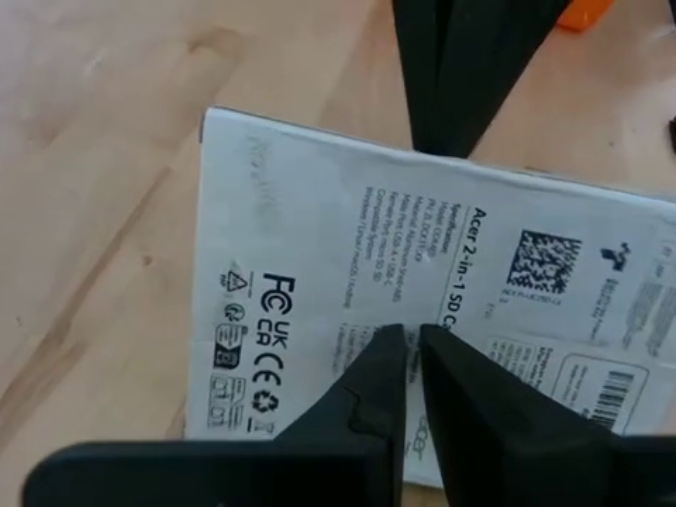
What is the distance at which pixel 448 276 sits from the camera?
9.4 cm

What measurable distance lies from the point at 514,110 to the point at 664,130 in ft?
0.245

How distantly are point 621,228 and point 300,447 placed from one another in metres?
0.081

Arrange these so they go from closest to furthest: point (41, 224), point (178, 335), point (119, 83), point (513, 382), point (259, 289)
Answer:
point (513, 382) → point (259, 289) → point (178, 335) → point (41, 224) → point (119, 83)

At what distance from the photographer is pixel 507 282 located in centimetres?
9.3

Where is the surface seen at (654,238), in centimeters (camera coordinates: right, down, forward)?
(6.3, -0.3, 8.7)

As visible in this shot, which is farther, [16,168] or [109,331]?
[16,168]

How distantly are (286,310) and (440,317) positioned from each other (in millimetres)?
33

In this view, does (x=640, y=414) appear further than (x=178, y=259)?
No

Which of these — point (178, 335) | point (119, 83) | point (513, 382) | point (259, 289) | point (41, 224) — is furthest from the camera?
point (119, 83)

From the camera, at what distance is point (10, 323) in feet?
0.464

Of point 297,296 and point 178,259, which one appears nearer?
point 297,296

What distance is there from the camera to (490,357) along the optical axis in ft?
0.326

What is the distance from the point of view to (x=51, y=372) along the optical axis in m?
0.133

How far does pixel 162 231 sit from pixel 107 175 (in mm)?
36

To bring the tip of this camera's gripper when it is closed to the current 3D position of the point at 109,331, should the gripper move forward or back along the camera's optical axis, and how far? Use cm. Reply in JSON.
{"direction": "forward", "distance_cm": 3.3}

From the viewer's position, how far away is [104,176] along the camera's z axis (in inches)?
6.95

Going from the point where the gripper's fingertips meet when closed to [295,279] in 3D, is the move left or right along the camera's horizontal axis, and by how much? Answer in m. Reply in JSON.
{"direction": "left", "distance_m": 0.026}

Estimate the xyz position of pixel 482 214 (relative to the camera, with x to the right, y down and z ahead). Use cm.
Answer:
(2.9, -0.8, 8.9)

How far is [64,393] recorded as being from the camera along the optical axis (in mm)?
130

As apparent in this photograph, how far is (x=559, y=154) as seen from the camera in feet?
0.648

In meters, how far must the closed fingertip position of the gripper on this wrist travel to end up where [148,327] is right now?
0.082

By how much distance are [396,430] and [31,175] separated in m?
0.174

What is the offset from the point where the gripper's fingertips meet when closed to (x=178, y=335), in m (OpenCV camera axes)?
(-0.065, 0.005, 0.033)

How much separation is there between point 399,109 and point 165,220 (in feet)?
0.371

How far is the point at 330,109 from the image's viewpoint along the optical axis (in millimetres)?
206

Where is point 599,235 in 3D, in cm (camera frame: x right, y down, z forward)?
(5.2, -0.4, 8.8)
